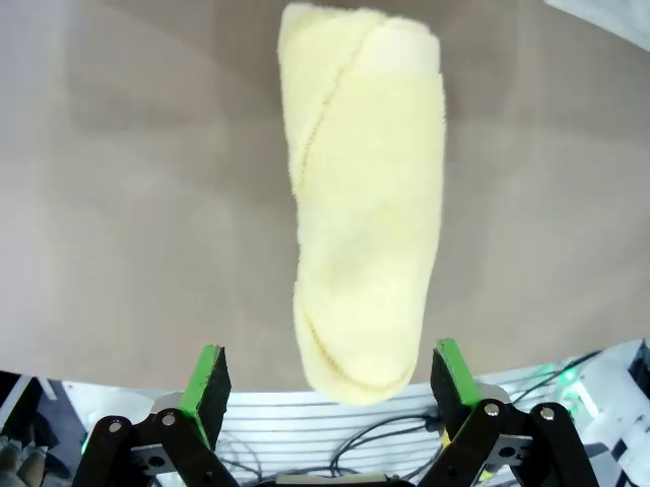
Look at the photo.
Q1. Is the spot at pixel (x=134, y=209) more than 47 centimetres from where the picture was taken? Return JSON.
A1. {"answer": false}

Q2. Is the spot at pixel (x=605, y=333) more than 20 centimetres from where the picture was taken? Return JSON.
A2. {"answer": true}

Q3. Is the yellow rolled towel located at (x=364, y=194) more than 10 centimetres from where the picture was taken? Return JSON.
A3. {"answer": true}

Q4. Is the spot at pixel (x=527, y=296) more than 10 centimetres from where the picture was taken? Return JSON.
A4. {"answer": true}

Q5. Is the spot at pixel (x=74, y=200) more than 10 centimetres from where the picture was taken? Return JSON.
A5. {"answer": true}

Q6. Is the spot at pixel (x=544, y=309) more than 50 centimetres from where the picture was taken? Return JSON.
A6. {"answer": false}

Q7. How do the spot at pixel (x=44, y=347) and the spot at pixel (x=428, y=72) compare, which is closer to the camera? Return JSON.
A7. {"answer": "spot at pixel (x=428, y=72)"}

